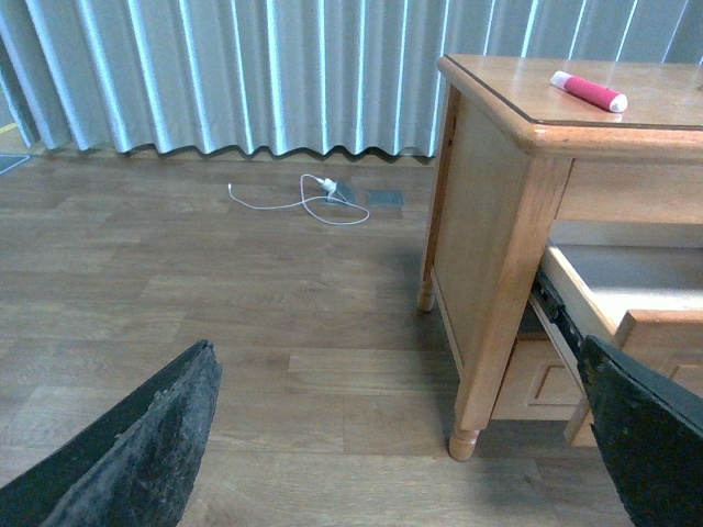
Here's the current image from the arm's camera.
**Question:** How far the fingers are from the marker at (588,92)? Answer in millimetres.
**Answer:** 436 mm

